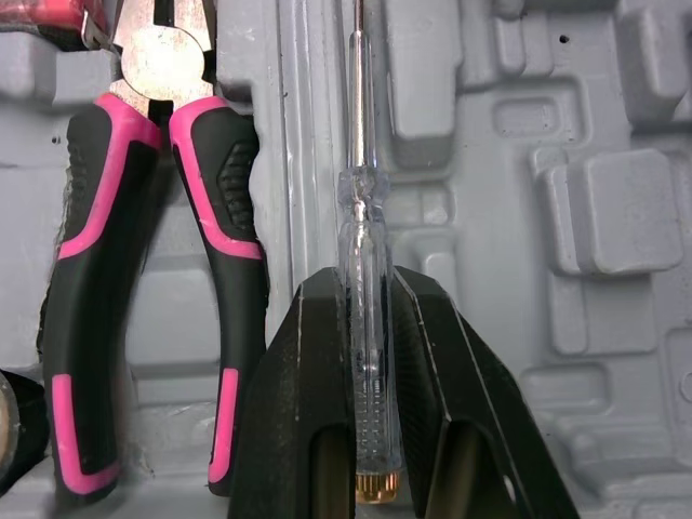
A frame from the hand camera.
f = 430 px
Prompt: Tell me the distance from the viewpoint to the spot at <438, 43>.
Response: Roughly 11.6 cm from the viewpoint.

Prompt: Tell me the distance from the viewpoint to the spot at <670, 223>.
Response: Roughly 10.9 cm from the viewpoint.

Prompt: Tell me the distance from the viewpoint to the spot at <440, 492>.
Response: Roughly 6.3 cm from the viewpoint.

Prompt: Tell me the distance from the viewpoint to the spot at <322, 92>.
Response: Roughly 11.3 cm from the viewpoint.

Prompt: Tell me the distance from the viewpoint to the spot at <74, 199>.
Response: Roughly 11.0 cm from the viewpoint.

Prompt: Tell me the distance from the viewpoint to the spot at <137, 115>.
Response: Roughly 11.1 cm from the viewpoint.

